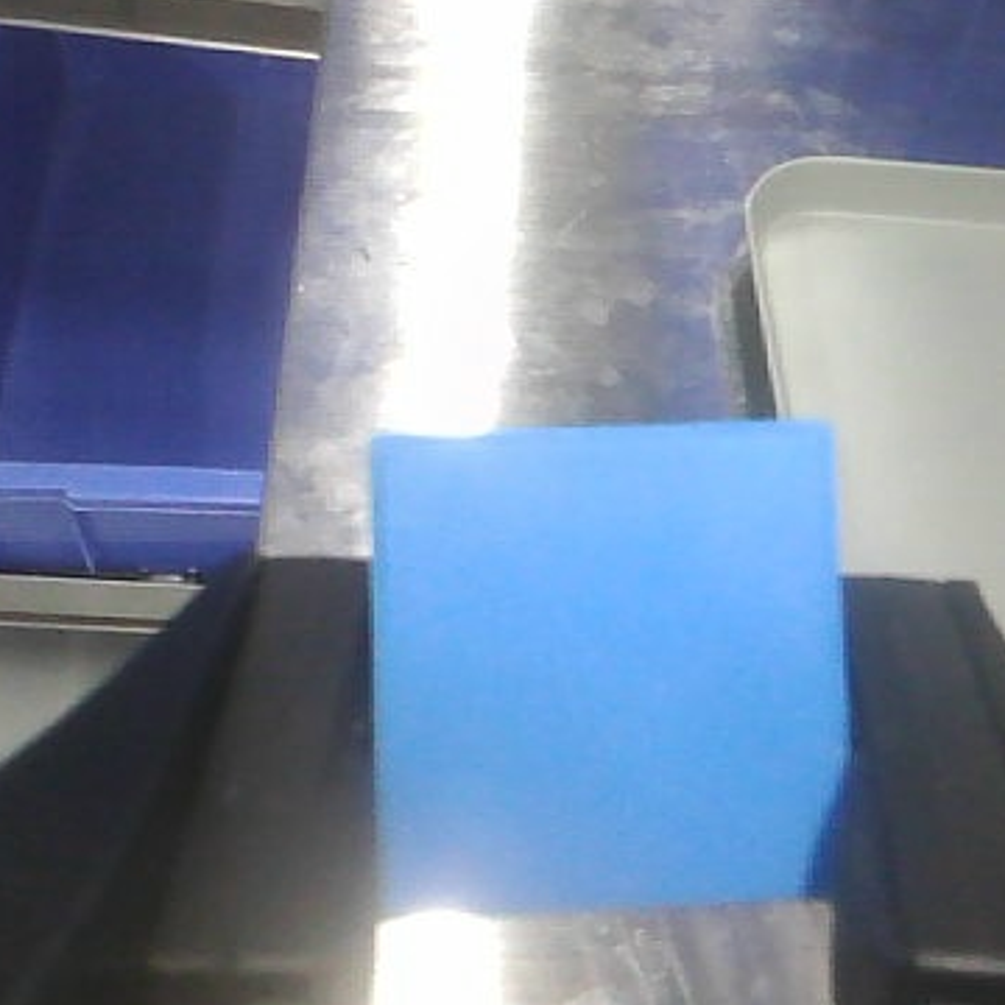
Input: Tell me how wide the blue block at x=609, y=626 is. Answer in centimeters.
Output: A grasp on the blue block at x=609, y=626 requires a jaw opening of about 3.4 centimeters.
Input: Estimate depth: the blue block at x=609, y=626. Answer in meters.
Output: The blue block at x=609, y=626 is at a depth of 0.099 meters.
